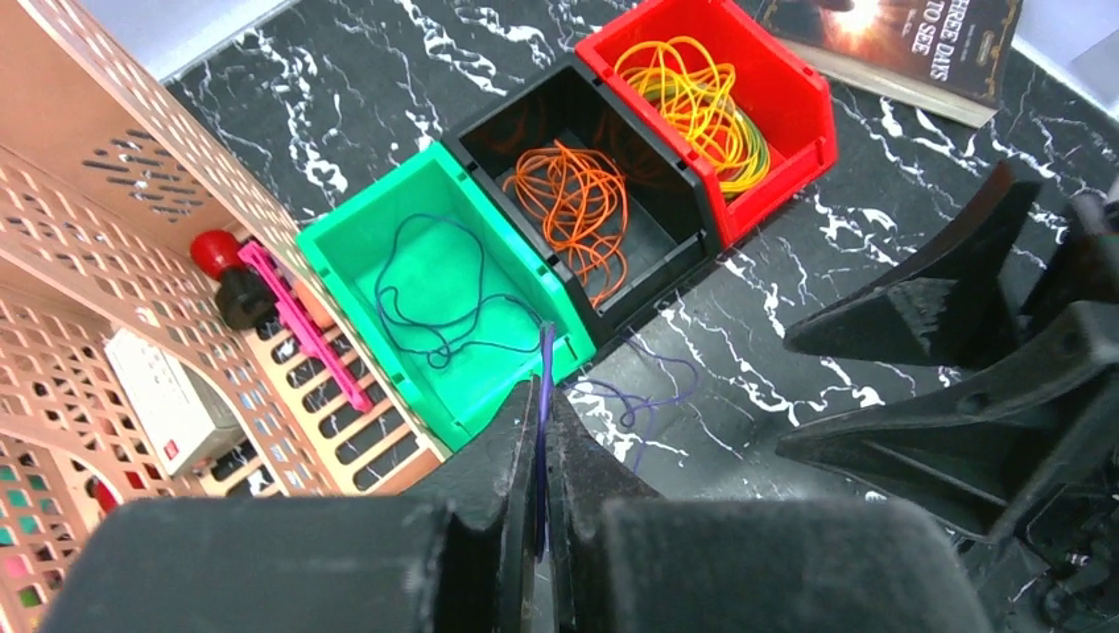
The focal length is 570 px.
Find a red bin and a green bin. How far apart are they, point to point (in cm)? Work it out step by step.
Red bin: pixel (806, 107), depth ≈ 41.9 cm
Green bin: pixel (346, 236), depth ≈ 40.1 cm
Difference across the image ≈ 34.8 cm
Depth difference = 41.9 - 40.1 = 1.8 cm
Distance = sqrt(difference across the image^2 + depth difference^2) = sqrt(34.8^2 + 1.8^2) = 34.8 cm
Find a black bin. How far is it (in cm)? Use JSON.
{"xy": [688, 173], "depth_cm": 38.5}
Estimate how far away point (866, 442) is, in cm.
22.1
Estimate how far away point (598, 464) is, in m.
0.09
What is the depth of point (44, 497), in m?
0.39
